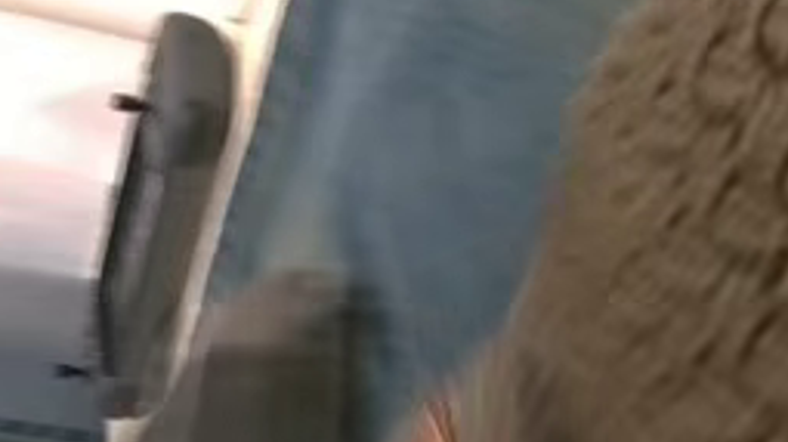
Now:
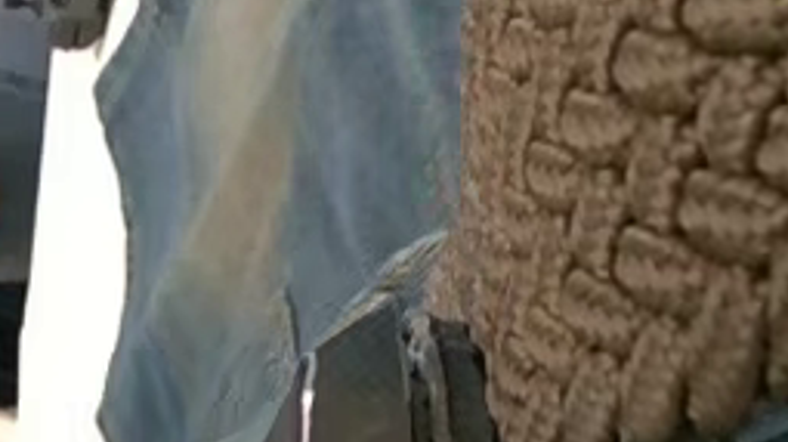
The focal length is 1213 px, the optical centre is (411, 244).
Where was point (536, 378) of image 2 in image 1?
moved
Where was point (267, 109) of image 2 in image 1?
out of view
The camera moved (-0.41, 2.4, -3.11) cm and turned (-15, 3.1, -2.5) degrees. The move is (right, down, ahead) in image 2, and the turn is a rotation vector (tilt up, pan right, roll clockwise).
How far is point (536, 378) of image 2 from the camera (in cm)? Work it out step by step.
In image 1: it moved, so can't triangulate
Depth by eye: about 7.0 cm
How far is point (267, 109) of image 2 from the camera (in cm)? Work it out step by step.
In image 1: out of view, so can't triangulate
Depth by eye: about 35.8 cm
